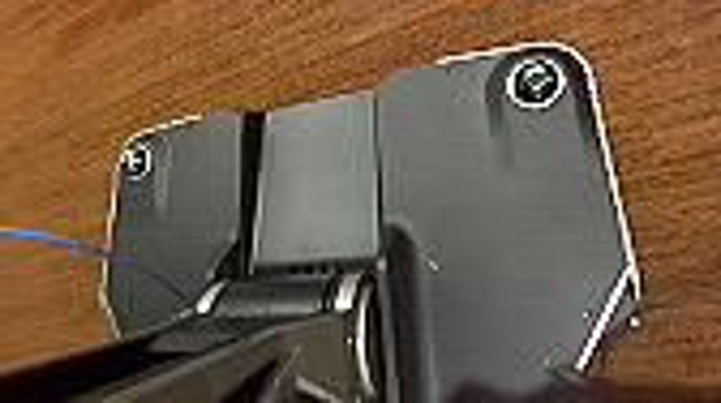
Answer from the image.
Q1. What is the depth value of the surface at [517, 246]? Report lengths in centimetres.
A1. 39.3 centimetres

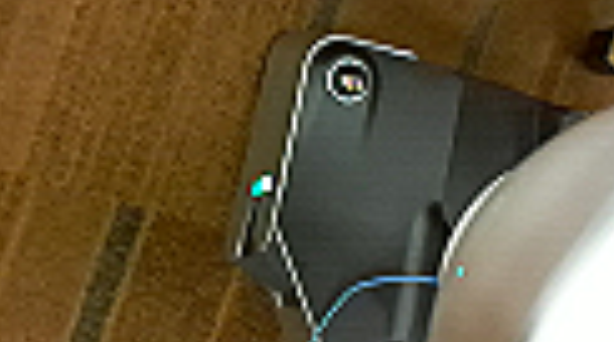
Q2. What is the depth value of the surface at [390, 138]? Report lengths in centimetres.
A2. 57.5 centimetres

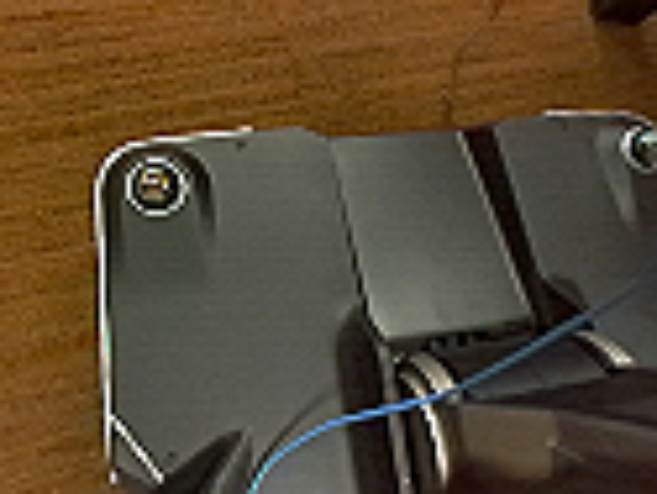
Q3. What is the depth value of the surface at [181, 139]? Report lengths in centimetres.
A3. 46.7 centimetres

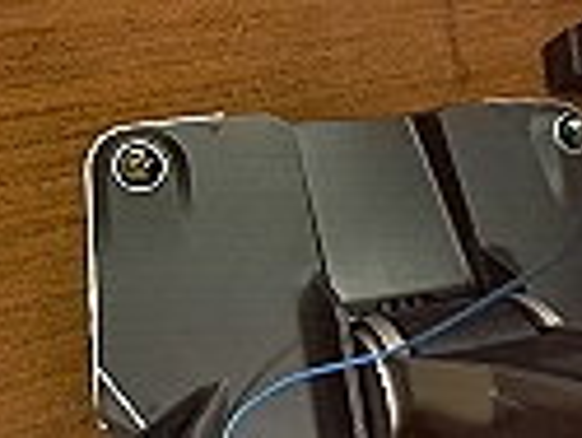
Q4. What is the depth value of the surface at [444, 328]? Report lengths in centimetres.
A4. 35.7 centimetres

